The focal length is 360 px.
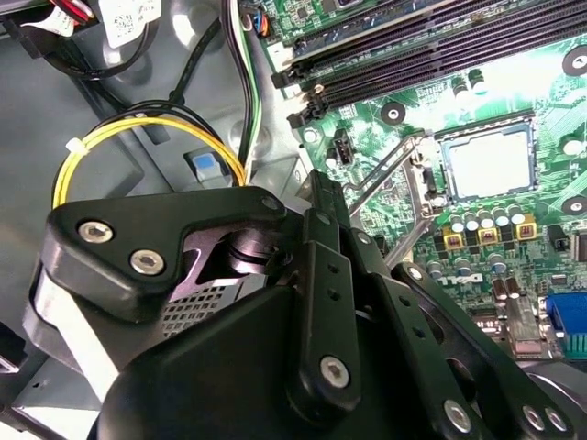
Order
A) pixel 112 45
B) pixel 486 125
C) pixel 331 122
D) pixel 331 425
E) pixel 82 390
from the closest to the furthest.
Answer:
1. pixel 331 425
2. pixel 112 45
3. pixel 82 390
4. pixel 486 125
5. pixel 331 122

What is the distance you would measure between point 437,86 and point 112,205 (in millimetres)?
146

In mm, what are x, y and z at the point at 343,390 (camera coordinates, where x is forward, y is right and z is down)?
(61, 9, 29)

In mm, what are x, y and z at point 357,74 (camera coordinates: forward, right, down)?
(163, 29, -65)

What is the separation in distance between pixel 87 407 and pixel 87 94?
169 mm

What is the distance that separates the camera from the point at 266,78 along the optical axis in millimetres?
186

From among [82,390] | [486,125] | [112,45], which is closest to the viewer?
[112,45]

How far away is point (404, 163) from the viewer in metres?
0.19

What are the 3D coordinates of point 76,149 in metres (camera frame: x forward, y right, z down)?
(0.138, -0.083, -0.026)

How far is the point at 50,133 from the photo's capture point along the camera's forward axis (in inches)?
7.16

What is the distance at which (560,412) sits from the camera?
0.275ft

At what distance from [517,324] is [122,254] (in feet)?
0.76

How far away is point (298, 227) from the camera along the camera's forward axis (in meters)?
0.12

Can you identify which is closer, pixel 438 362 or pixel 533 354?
pixel 438 362

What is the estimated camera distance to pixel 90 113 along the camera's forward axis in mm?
206

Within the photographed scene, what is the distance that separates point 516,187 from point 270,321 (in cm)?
15.9

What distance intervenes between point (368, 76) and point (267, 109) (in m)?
0.06

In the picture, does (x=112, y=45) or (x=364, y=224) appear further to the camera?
(x=364, y=224)

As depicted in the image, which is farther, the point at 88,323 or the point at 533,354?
the point at 533,354

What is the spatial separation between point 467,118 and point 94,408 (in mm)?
190

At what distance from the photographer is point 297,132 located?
20.2cm

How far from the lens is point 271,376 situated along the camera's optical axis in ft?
0.21

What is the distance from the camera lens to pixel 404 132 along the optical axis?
18.1 centimetres
